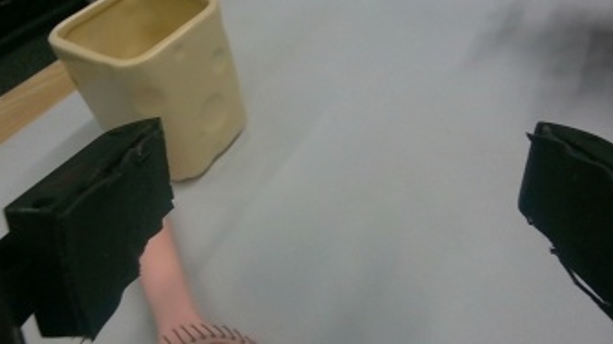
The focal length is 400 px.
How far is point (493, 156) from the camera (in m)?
0.288
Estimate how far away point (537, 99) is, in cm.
32.3
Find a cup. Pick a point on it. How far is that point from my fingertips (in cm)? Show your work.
Where the fingertips would meet: pixel (341, 151), depth ≈ 11.4 cm
Cup: pixel (152, 77), depth ≈ 21.9 cm
Ahead = object depth - fingertip depth = 21.9 - 11.4 = 10.5 cm
Right of the fingertips ≈ -9.5 cm
Down from the fingertips ≈ -3.3 cm
Straight-line distance = √(ahead² + right² + down²) = √(10.5² + (-9.5)² + (-3.3)²) = 14.5 cm
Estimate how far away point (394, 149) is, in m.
0.299
